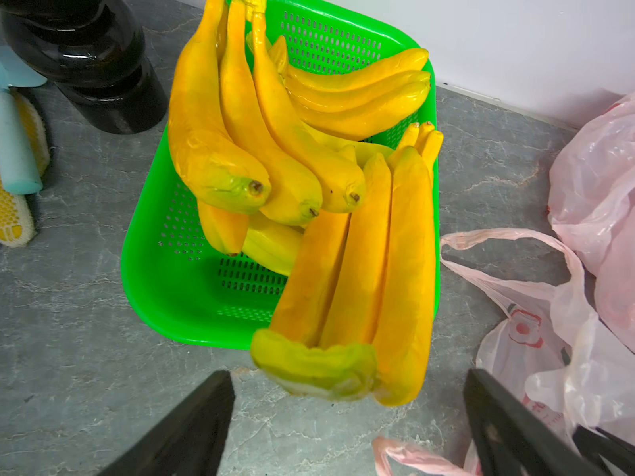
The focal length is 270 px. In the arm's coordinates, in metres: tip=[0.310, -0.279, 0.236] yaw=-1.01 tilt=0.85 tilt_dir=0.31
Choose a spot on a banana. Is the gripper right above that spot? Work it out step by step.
Banana: pixel (224, 175)
Spot straight below the gripper: (343, 385)
Gap right in the image ≈ -0.050 m
Gap up in the image ≈ 0.076 m
Image right, in the arm's axes = (cos(yaw), sin(yaw)) = (cos(-1.01), sin(-1.01)) = (0.532, -0.847)
Image up, in the arm's axes = (-sin(yaw), cos(yaw)) = (0.847, 0.532)
Move = gap right × image right + gap up × image up = -0.050 × (0.532, -0.847) + 0.076 × (0.847, 0.532) = (0.038, 0.083) m
New position = tip + move = (0.310, -0.279) + (0.038, 0.083) = (0.348, -0.196) m
Distance to move = √(0.038² + 0.083²) = 0.091 m
Lined up (within 0.02 m)? 0.091 ≥ 0.02, so no
